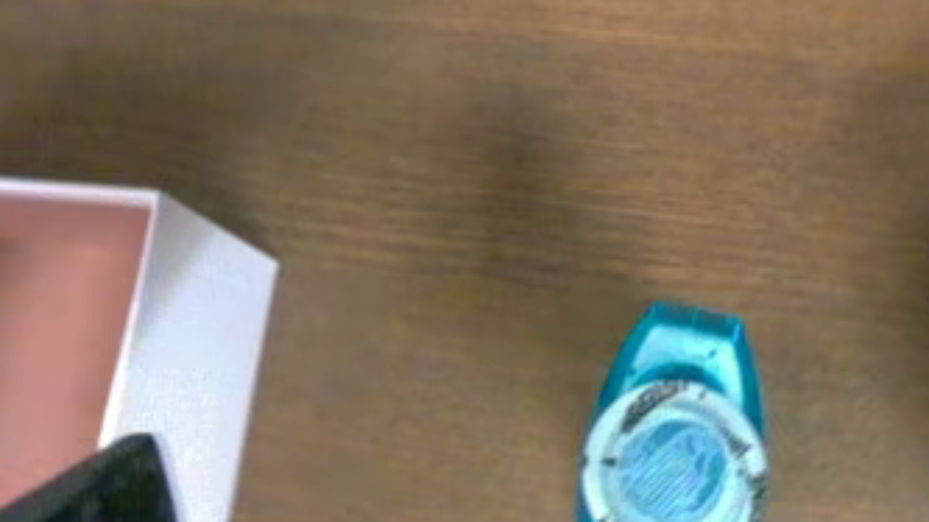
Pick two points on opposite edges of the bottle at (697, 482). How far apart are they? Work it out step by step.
True span ≈ 3.1 cm
Edges: (580, 477), (764, 486)
Span in the image = √((764 − 580)² + (486 − 477)²) = 184 px
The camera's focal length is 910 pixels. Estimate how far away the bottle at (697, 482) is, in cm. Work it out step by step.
Depth = focal length × true span ÷ span in the image = 910 × 3.1 ÷ 184 = 15.3 cm
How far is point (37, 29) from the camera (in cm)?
39.8
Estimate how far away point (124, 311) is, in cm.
34.9
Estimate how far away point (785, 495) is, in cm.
30.9
